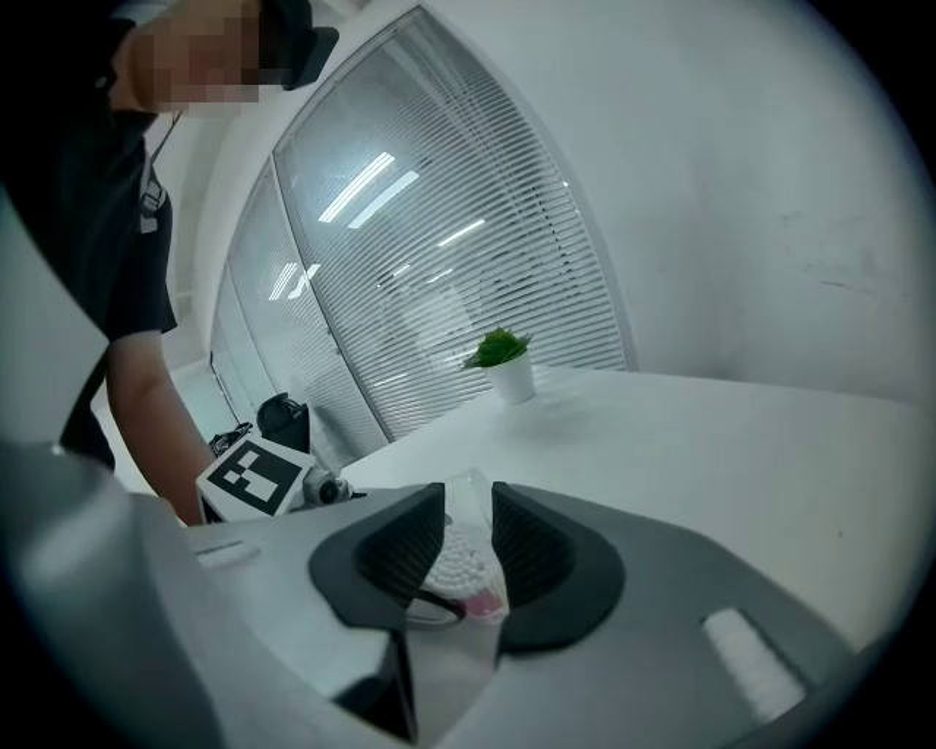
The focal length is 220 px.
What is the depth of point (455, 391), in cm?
85.5
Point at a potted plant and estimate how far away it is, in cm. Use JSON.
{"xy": [502, 354], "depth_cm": 42.9}
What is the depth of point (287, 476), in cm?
13.3
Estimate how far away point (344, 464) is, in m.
1.485
